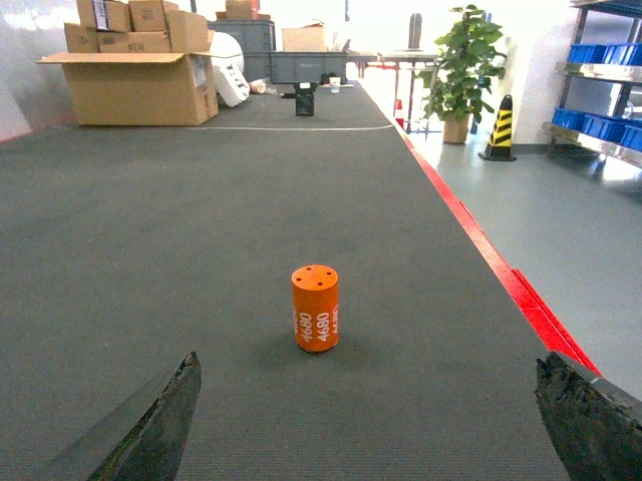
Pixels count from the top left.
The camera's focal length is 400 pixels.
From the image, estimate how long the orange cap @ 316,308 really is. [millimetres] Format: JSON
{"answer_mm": 87}

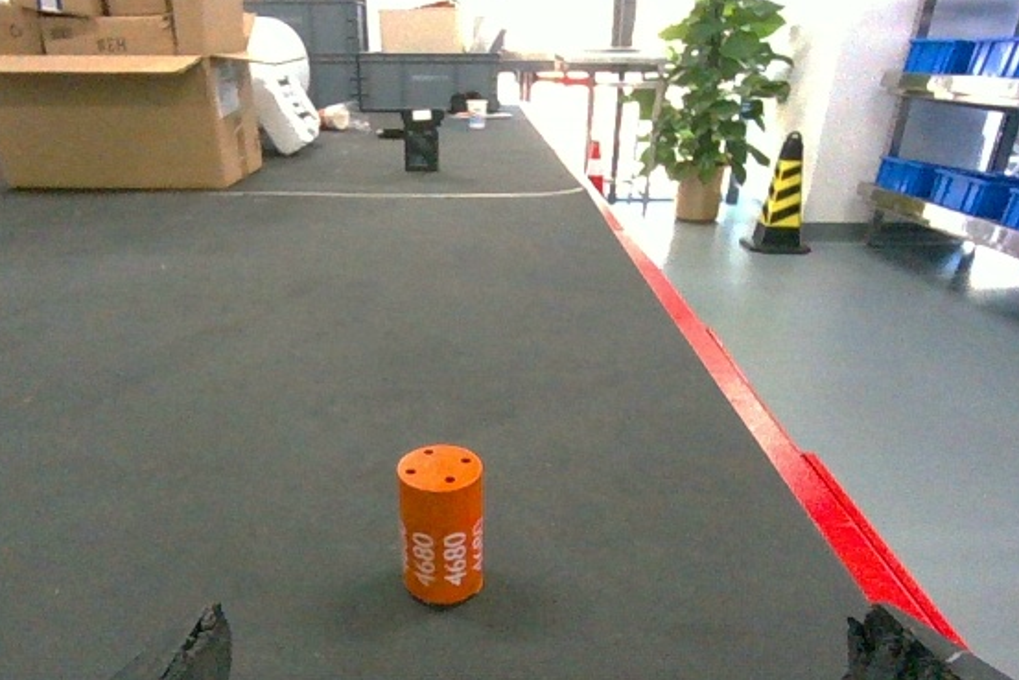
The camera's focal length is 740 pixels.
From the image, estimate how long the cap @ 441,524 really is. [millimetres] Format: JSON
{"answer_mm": 87}

